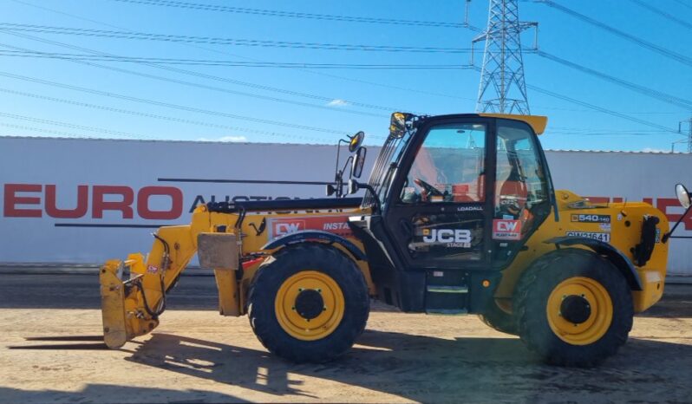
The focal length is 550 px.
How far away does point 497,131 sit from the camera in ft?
17.4

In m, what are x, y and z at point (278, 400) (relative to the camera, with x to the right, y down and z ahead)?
(-0.51, 1.49, 4.15)

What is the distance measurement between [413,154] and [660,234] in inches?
109

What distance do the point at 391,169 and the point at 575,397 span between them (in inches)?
99.1

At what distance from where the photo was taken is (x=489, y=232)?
5234mm

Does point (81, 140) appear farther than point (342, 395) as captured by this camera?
Yes

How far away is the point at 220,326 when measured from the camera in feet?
21.8

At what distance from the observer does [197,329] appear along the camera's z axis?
6.43m

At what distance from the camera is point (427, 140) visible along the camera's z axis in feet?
17.2

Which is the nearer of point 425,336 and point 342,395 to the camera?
point 342,395

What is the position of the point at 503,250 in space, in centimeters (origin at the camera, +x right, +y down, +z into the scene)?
(151, 46, 528)

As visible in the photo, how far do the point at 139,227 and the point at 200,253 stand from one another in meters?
8.49

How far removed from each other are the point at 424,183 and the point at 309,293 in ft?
4.93

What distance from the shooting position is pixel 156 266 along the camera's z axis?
5.44m

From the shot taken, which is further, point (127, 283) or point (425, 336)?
point (425, 336)

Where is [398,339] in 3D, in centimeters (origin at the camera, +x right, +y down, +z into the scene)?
(59, 153, 615)

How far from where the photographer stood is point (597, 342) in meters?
5.11

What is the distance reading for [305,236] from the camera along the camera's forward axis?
5.18 meters

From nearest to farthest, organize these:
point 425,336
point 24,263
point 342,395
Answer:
point 342,395 → point 425,336 → point 24,263

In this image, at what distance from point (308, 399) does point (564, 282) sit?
2.59 meters

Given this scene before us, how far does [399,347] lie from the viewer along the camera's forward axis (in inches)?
229

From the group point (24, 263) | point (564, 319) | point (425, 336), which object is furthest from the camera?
point (24, 263)

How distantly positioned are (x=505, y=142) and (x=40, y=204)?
11575mm
